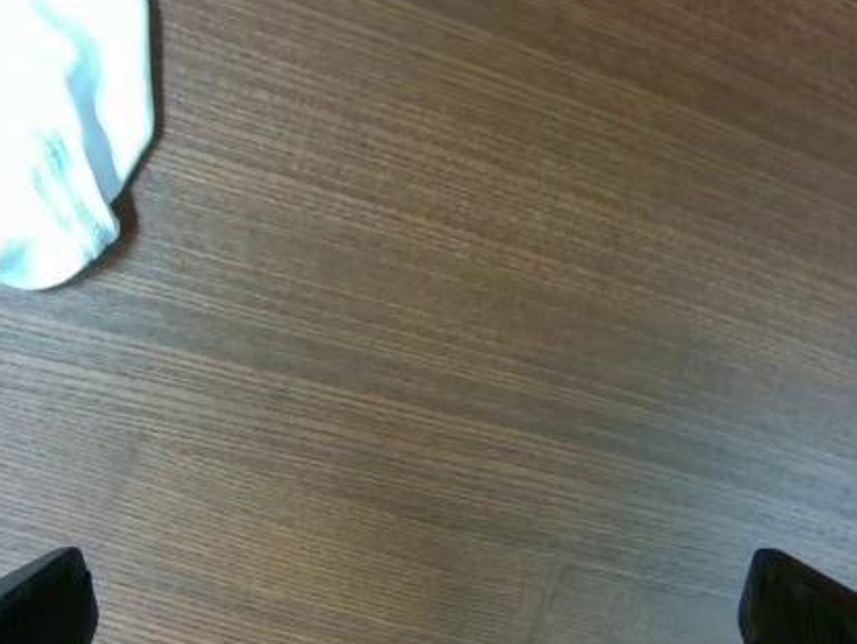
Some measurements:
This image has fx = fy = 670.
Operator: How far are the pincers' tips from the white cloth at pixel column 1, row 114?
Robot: 0.206 m
